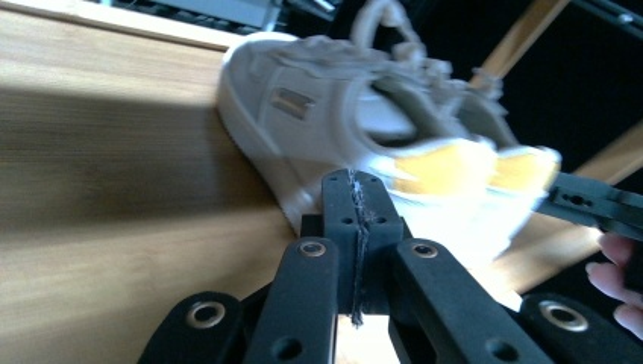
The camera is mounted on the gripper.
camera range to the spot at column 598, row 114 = 91.3 centimetres.
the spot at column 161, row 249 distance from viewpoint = 11.3 centimetres.
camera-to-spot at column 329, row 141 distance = 11.9 centimetres.
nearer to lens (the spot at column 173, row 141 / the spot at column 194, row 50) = The spot at column 173, row 141.
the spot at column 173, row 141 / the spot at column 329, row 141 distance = 7.7 centimetres.
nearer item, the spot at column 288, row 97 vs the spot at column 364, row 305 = The spot at column 364, row 305.
